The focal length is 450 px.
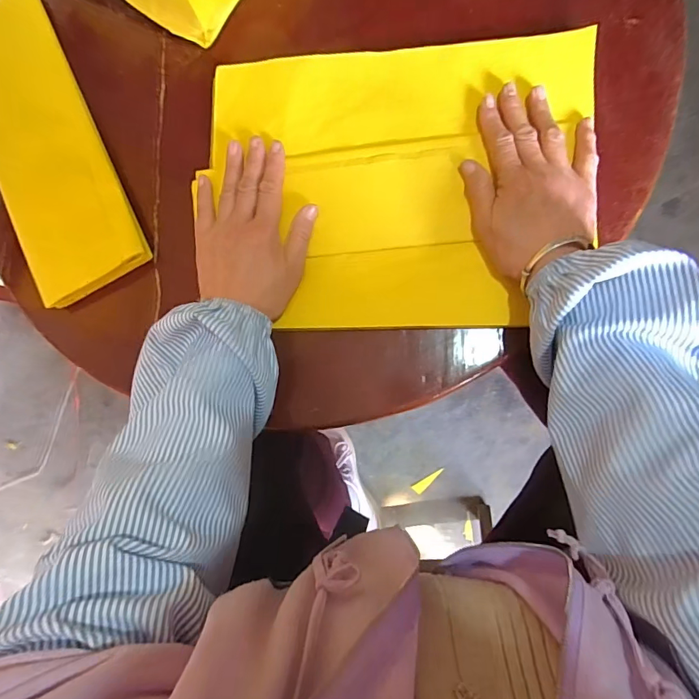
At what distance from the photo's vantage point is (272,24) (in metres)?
0.470

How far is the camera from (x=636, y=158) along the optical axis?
15.78 inches

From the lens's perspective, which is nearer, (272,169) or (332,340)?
(272,169)

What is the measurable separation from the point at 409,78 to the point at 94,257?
1.141ft

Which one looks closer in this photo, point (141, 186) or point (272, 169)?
point (272, 169)

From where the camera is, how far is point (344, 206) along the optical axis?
1.337 ft

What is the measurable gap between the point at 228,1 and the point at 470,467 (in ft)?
2.643

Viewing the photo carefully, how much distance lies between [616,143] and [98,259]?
0.501 metres

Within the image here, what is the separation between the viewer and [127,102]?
0.482 m

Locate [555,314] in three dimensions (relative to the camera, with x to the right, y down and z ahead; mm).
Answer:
(147, -25, 318)

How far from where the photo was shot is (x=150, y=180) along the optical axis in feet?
1.526

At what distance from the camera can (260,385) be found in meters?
0.371

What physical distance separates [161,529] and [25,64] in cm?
49.6

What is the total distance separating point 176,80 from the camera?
472mm

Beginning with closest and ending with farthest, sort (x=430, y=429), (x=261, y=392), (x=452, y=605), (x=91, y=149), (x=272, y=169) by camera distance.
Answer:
(x=452, y=605) → (x=261, y=392) → (x=272, y=169) → (x=91, y=149) → (x=430, y=429)

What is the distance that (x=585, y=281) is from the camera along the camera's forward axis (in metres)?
0.302

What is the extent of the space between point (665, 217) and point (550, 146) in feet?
2.222

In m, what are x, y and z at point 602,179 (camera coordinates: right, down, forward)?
(0.235, -0.158, 0.413)

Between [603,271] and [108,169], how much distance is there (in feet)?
1.524

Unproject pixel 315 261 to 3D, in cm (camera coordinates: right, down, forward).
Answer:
(-3.1, -8.0, 40.5)

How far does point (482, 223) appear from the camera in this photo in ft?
1.251

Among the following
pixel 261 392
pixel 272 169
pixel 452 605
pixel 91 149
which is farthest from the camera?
pixel 91 149

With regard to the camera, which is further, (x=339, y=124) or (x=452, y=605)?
(x=339, y=124)
